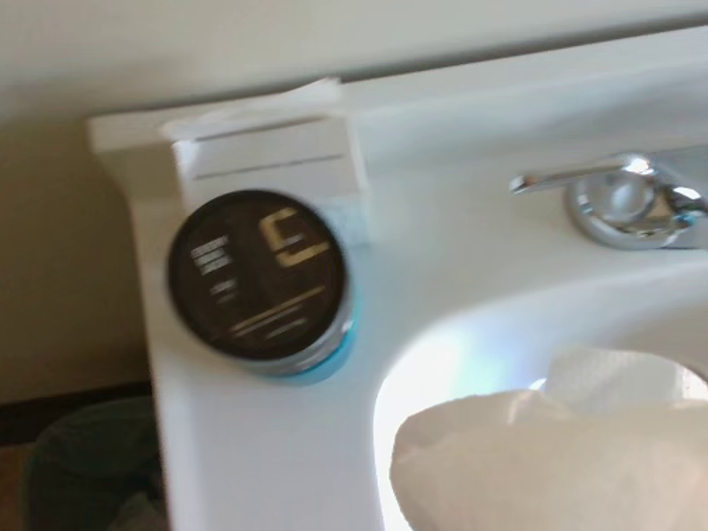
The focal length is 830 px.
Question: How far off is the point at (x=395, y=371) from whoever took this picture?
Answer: 43.3 cm

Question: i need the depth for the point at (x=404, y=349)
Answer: 43.5 cm

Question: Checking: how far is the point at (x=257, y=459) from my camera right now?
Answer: 42.3 cm

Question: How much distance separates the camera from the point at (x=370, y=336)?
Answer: 43.7 cm

